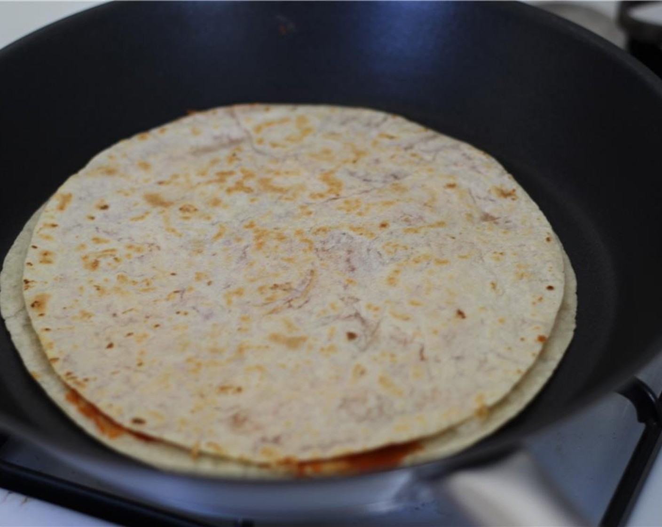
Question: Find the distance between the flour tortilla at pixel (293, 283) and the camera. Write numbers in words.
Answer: forty-seven centimetres

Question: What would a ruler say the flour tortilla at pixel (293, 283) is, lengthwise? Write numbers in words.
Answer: twenty centimetres

